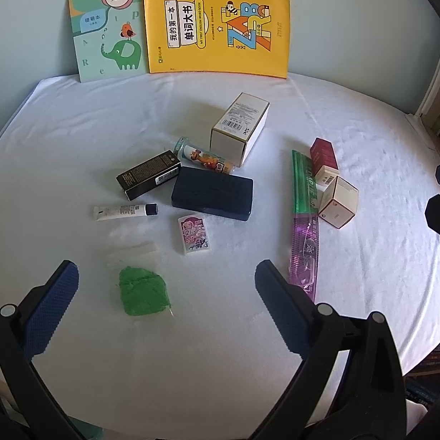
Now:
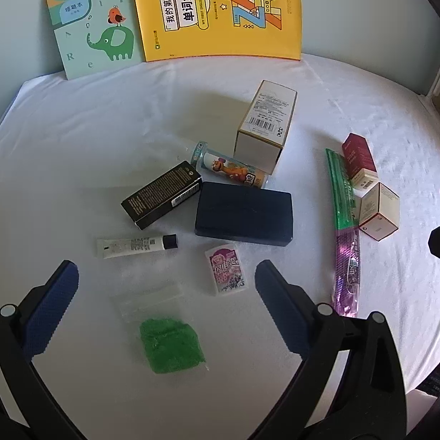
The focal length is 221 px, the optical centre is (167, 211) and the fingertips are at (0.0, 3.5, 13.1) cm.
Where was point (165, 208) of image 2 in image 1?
[150, 184]
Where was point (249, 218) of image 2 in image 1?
[216, 195]
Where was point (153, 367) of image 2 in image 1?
[126, 308]
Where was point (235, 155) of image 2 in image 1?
[210, 149]
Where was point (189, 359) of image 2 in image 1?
[157, 303]
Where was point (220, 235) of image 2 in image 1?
[191, 208]
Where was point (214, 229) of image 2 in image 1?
[187, 202]
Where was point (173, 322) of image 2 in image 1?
[147, 271]
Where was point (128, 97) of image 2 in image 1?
[131, 101]
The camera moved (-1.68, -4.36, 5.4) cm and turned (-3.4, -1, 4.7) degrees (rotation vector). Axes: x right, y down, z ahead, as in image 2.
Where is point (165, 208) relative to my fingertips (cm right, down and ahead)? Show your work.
Same point in image 1: (150, 184)
Lens distortion: small
With the camera's turn undone = (150, 184) rotated by (3.4, 1, -4.7) degrees = (151, 172)
Disparity in y = 172 − 208 = -36 px
Pixels from centre = 172 − 211 = -39 px
Depth = (focal length × move down − pixels from centre × move ahead) ÷ disparity = (221 × (-4.36) − (-39) × 5.4) ÷ (-36) = (-963.56 − (-210.6)) ÷ (-36) = -752.96 ÷ (-36) = 20.9 cm
Right of the camera = (x − centre x) × depth ÷ focal length = (165 − 167) × 20.9 ÷ 221 = -0.2 cm
Down from the camera = (y − centre y) × depth ÷ focal length = (208 − 211) × 20.9 ÷ 221 = -0.3 cm
From the fingertips = (right, down, depth) − fingertips = (-0.2, -0.3, 20.9) − (0.0, 3.5, 13.1) = (-0.2, -3.8, 7.8) cm
Would the fingertips close on that exact spot? no
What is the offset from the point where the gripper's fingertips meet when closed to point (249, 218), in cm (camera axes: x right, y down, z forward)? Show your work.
Same point in image 1: (216, 195)
Lens distortion: small
With the camera's turn undone = (216, 195) rotated by (3.4, 1, -4.7) degrees = (218, 177)
Disparity in y = 177 − 218 = -41 px
Pixels from centre = 177 − 211 = -34 px
Depth = (focal length × move down − pixels from centre × move ahead) ÷ disparity = (221 × (-4.36) − (-34) × 5.4) ÷ (-41) = (-963.56 − (-183.6)) ÷ (-41) = -779.96 ÷ (-41) = 19.0 cm
Right of the camera ≈ 7.5 cm
Down from the camera ≈ 0.5 cm
From the fingertips = (right, down, depth) − fingertips = (7.5, 0.5, 19.0) − (0.0, 3.5, 13.1) = (7.5, -3.0, 5.9) cm
Would the fingertips close on that exact spot? no
